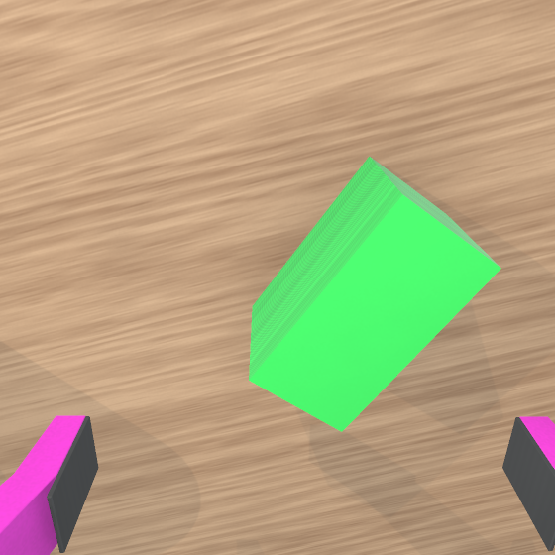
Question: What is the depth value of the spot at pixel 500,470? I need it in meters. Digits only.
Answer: 0.218

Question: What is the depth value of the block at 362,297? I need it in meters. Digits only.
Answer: 0.132

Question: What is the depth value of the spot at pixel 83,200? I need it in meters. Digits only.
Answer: 0.163

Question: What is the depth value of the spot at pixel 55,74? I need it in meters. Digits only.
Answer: 0.147

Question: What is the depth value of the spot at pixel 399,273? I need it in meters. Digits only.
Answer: 0.129

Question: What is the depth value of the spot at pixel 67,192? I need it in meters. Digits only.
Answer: 0.162

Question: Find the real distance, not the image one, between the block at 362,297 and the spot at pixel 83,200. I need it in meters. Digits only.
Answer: 0.095

